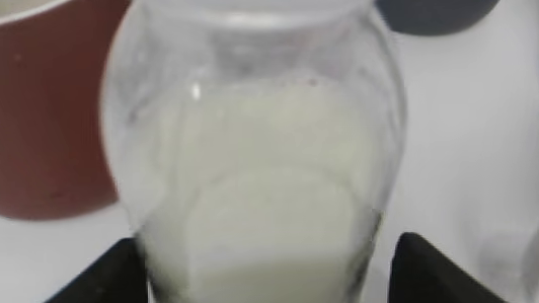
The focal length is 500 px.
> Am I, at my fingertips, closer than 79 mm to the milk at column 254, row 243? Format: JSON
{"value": true}
